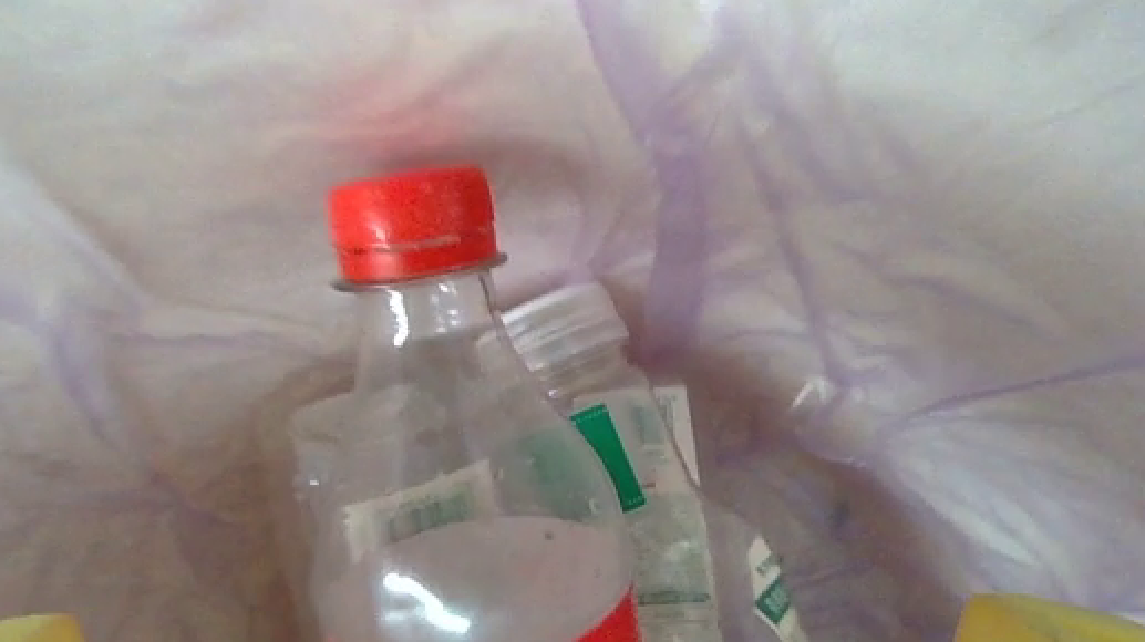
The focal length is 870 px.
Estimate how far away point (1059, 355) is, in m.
0.144
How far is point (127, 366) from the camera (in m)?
0.177
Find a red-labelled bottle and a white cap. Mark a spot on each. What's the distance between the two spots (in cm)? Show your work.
Red-labelled bottle: pixel (475, 554), depth ≈ 15.6 cm
White cap: pixel (568, 322), depth ≈ 23.7 cm
Offset across the image ≈ 4.7 cm
Depth offset = 23.7 - 15.6 = 8.1 cm
Straight-line distance = sqrt(offset across the image^2 + depth offset^2) = sqrt(4.7^2 + 8.1^2) = 9.4 cm
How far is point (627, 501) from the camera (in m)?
0.230
